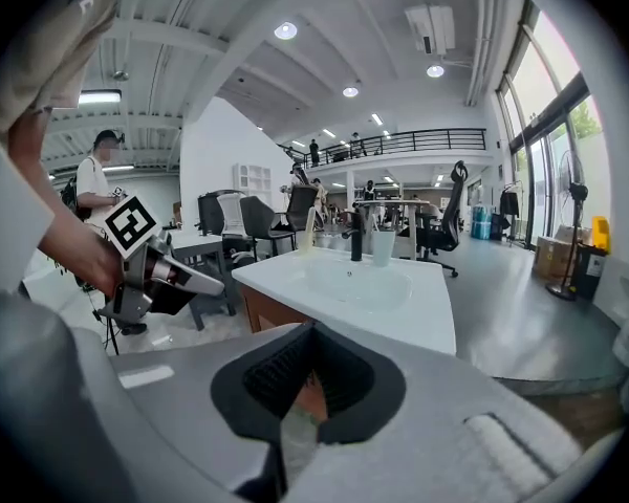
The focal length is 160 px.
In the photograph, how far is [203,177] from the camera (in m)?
2.521

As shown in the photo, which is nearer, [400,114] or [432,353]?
[432,353]

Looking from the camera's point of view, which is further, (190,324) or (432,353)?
(190,324)

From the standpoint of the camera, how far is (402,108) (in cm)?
432.4

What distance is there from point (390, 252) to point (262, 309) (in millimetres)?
452

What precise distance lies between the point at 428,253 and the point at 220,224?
2.593 m

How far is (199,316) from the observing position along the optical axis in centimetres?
112.3

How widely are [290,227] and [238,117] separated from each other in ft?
11.310

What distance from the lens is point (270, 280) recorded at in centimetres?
43.1

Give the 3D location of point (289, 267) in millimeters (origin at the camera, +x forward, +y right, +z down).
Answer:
(534, -83, 55)

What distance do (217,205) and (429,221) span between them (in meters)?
2.501

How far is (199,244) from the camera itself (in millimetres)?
1051

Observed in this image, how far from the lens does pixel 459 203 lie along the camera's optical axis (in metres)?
1.080

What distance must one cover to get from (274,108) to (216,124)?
181.36 inches

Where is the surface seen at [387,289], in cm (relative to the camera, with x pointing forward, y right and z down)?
(37.9, 18.4, 9.8)

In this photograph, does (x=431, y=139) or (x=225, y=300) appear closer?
(x=225, y=300)

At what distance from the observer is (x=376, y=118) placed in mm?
5194

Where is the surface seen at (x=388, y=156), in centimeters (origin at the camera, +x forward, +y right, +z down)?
(484.6, 263.3, -335.5)

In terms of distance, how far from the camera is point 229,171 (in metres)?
2.963

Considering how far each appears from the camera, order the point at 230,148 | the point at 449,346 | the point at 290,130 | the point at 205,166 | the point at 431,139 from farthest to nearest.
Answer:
the point at 290,130 > the point at 431,139 > the point at 230,148 > the point at 205,166 > the point at 449,346

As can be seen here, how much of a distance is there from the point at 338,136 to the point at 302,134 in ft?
5.570

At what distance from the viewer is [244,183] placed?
330.9 cm

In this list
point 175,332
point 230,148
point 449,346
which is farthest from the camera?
point 230,148
